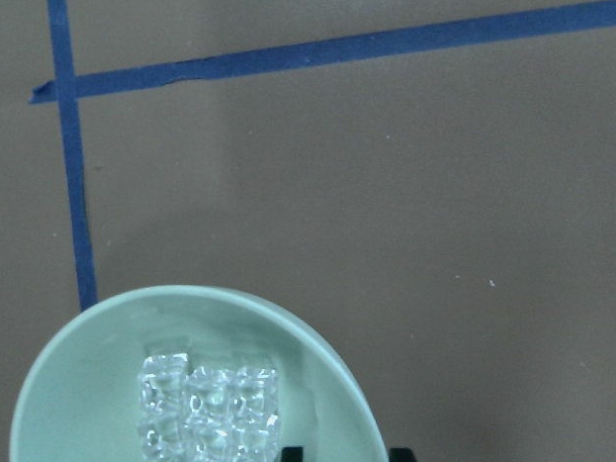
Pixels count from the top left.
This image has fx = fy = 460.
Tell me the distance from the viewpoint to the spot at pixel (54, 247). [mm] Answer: 218 mm or so.
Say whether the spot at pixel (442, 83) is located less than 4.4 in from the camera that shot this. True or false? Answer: False
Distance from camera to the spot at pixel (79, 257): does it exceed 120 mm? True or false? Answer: True
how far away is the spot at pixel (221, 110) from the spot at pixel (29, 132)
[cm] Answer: Approximately 9.6 cm.
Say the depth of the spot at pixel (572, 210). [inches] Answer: It's about 7.1 in away.
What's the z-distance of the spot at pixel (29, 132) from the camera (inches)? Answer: It's about 8.5 in away.
